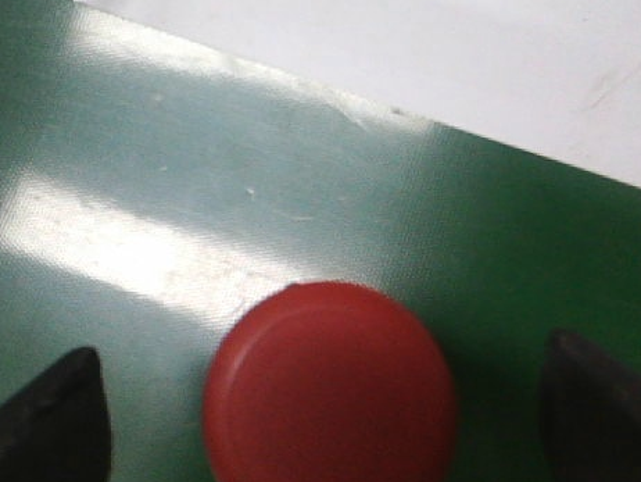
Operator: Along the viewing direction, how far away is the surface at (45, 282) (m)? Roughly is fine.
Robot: 0.18 meters
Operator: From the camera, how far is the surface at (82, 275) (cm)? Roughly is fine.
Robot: 18 centimeters
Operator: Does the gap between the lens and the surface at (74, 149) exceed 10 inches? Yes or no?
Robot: no
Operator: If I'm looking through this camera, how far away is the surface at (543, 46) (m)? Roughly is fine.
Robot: 0.26 meters
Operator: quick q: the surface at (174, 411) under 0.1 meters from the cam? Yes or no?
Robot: no
